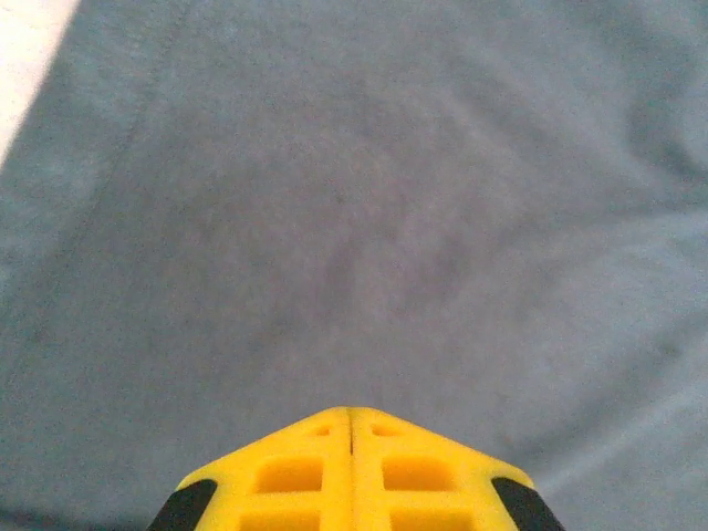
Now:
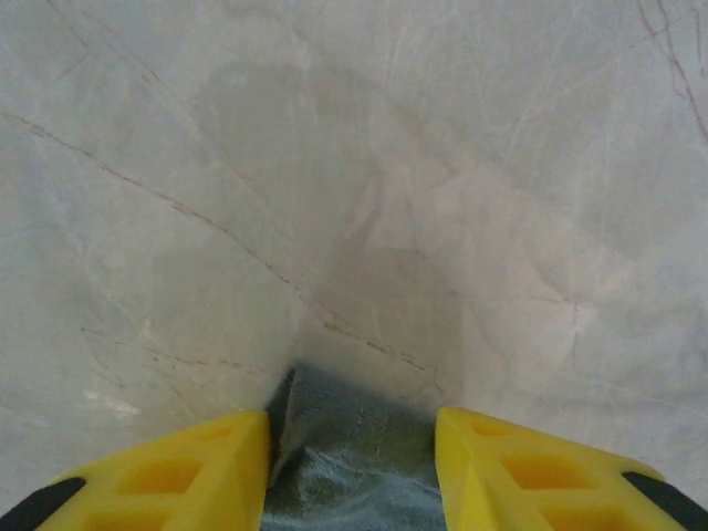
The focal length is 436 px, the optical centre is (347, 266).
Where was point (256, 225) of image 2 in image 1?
out of view
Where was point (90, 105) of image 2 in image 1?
out of view
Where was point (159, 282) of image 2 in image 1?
out of view
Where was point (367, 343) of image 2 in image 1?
out of view
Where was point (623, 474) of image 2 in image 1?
on the gripper
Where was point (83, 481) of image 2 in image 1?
on the gripper
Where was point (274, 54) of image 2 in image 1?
out of view
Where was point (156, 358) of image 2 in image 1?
out of view
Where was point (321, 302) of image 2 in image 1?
out of view
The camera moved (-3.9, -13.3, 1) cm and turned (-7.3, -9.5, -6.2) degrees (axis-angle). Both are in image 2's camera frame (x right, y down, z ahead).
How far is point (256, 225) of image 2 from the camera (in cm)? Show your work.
Same point in image 1: out of view, so can't triangulate
Estimated depth: about 8.0 cm
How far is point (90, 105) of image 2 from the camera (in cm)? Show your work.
Same point in image 1: out of view, so can't triangulate
Estimated depth: about 7.1 cm
